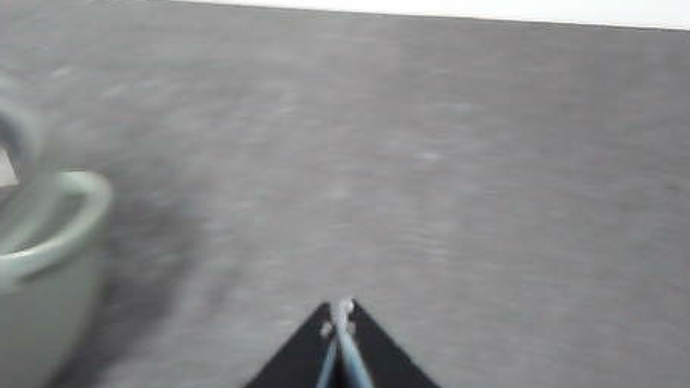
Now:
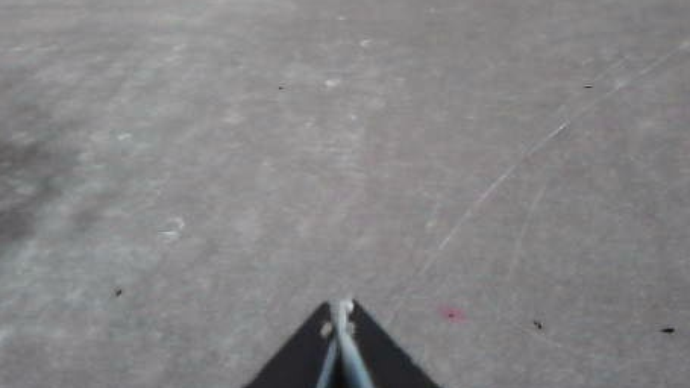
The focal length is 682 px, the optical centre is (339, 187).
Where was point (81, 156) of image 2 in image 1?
[209, 226]
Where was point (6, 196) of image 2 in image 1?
[148, 267]
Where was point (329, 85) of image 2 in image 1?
[426, 160]
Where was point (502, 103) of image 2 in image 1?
[586, 202]
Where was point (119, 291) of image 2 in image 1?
hidden
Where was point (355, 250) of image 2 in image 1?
[442, 363]
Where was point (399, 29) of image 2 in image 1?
[495, 92]
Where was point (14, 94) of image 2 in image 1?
[148, 142]
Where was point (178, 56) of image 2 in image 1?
[289, 109]
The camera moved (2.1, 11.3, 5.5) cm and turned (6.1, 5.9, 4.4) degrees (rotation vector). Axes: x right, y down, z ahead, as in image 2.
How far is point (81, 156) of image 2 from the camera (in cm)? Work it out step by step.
Match in image 1: (209, 226)
Lens distortion: small
Corrected for the turn = (209, 226) rotated by (-6.1, -5.9, -4.4) degrees = (139, 315)
Shift in y = 315 - 156 = 159 px
Pixels from centre = 315 - 187 = 128 px
Depth = (focal length × move down - pixels from centre × move ahead) / shift = (682 × 11.3 - 128 × 5.5) / 159 = (7706.6 - 704) / 159 = 7002.6 / 159 = 44.0 cm
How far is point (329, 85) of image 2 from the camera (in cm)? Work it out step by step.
Match in image 1: (426, 160)
Lens distortion: small
Corrected for the turn = (426, 160) rotated by (-6.1, -5.9, -4.4) degrees = (356, 229)
Shift in y = 229 - 85 = 144 px
Pixels from centre = 229 - 187 = 42 px
Depth = (focal length × move down - pixels from centre × move ahead) / shift = (682 × 11.3 - 42 × 5.5) / 144 = (7706.6 - 231) / 144 = 7475.6 / 144 = 51.9 cm
